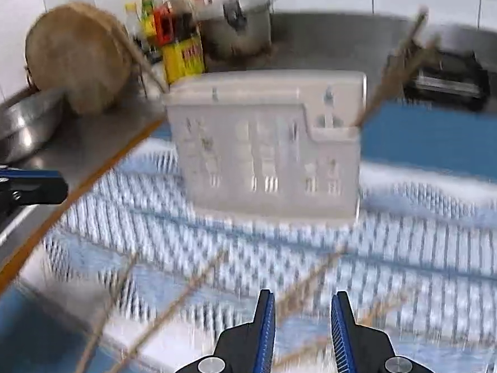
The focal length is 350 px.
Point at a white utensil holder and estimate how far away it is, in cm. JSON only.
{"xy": [267, 146], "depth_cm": 31.1}
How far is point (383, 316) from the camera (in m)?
0.280
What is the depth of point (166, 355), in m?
0.263
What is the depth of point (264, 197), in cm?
35.0
